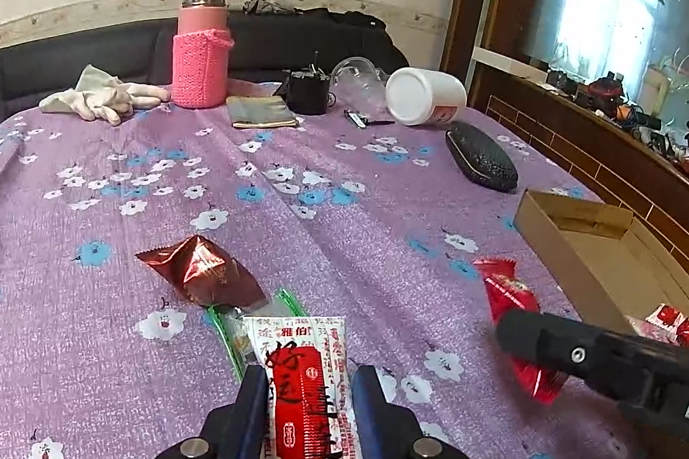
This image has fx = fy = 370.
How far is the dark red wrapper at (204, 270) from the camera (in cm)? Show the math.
Physical span ≈ 3.1 cm
Edges: (184, 295), (223, 249)
Span in pixels = √((223 - 184)² + (295 - 249)²) = 60 px
Distance = focal length × physical span / span in pixels = 370 × 3.1 / 60 = 19.1 cm
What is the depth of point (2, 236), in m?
0.216
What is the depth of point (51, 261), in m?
0.209
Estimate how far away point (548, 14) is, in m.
0.982
